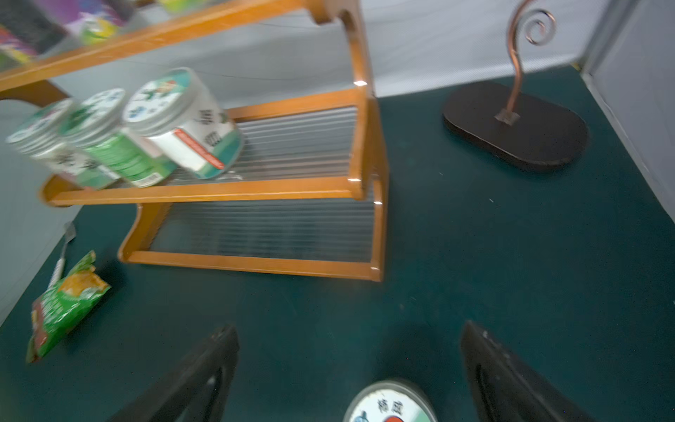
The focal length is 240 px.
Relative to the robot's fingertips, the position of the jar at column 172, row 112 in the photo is higher.
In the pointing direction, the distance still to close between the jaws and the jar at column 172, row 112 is 7.0 in.
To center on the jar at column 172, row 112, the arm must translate left.
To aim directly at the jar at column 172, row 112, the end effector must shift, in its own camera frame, up.
